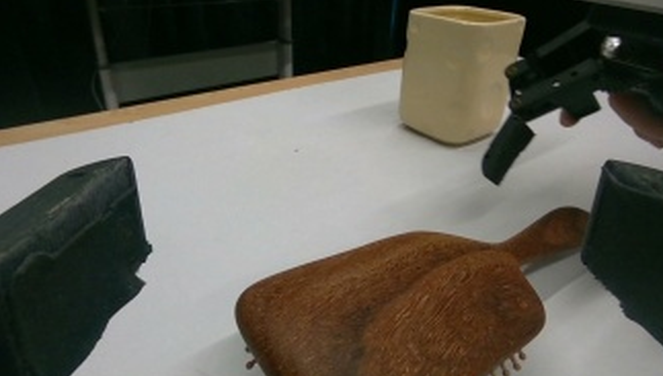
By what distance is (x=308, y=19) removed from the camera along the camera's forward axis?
7.704 feet

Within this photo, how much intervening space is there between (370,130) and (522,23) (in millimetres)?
164

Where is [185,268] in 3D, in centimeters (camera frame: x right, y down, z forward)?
(-8.4, 4.6, 25.6)

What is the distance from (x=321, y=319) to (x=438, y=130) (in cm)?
28.7

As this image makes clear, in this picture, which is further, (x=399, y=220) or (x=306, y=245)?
(x=399, y=220)

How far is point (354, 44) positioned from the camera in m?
2.57

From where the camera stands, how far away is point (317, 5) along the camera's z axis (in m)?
2.33

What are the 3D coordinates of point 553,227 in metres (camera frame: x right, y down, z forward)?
(0.129, 0.023, 0.257)

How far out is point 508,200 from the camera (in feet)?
1.11

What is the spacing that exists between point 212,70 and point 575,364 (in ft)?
5.98

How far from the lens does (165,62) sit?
1709mm

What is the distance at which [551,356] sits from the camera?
212 mm

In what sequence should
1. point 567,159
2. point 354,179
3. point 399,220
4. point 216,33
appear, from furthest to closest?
point 216,33 → point 567,159 → point 354,179 → point 399,220

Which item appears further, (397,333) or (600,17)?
(600,17)

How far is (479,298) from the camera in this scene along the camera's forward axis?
18.6cm

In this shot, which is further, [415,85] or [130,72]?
[130,72]

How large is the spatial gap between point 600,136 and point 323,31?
2170 millimetres

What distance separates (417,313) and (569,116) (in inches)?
6.65

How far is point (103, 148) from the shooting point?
1.267 feet

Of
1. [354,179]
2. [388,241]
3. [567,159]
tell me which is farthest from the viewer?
[567,159]

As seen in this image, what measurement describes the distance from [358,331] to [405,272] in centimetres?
4.0

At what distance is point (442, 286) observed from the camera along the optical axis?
18.7cm

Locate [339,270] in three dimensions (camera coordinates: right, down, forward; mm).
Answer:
(3, 34, 187)
